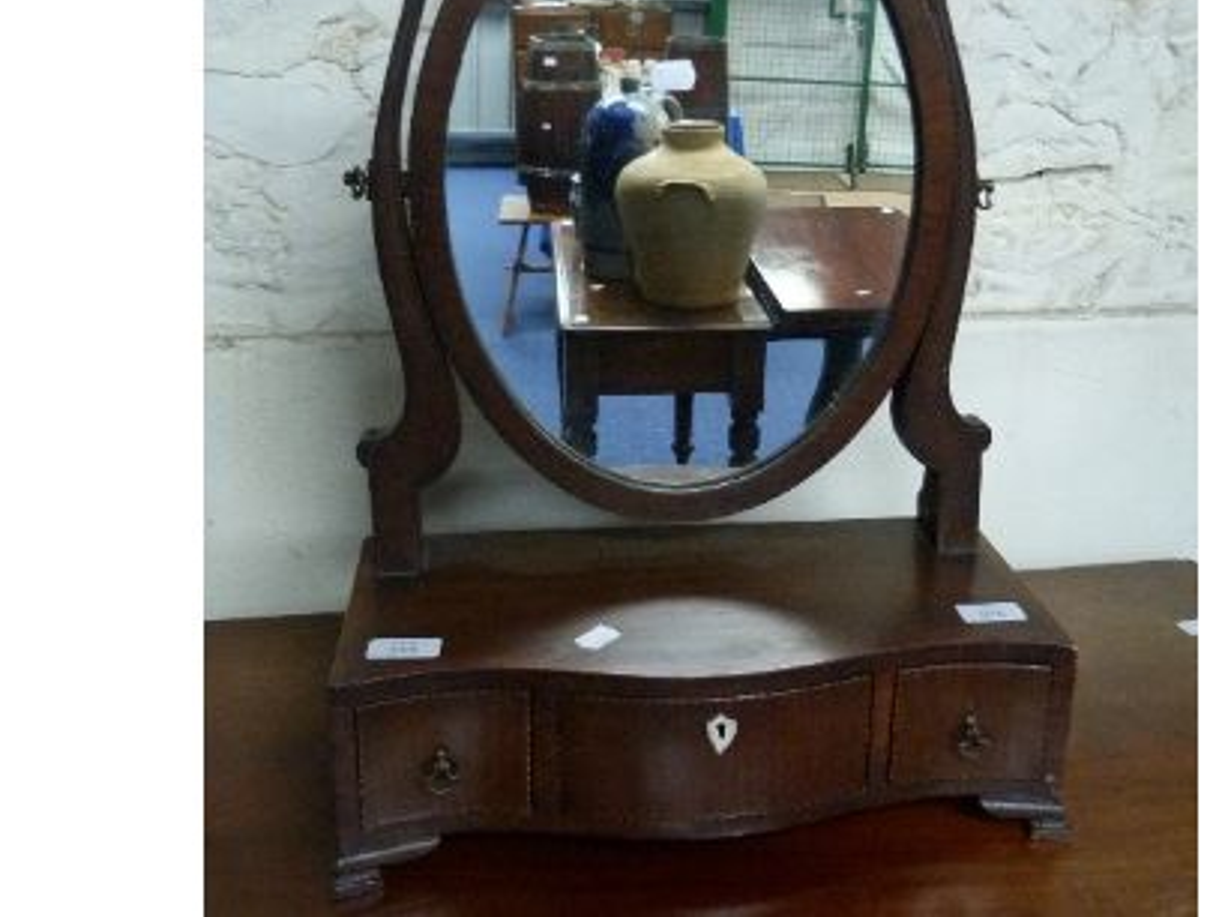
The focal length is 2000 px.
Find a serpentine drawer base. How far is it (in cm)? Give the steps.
Position in the image: (690, 687)
Edge pixels: (336, 711), (1073, 663)
Size in pixels = sqrt((1073 - 336)**2 + (711 - 663)**2) = 739 px
Actual size ~ 41.7 cm
Depth = focal length * actual size / size in pixels = 2000 * 41.7 / 739 = 112.9 cm
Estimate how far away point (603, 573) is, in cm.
120.5
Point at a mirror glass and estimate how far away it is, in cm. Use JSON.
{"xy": [681, 166], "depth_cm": 114.4}
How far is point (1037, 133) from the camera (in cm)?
132.3
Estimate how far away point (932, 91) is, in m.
1.151
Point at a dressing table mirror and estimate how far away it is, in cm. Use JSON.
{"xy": [681, 397], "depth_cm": 117.8}
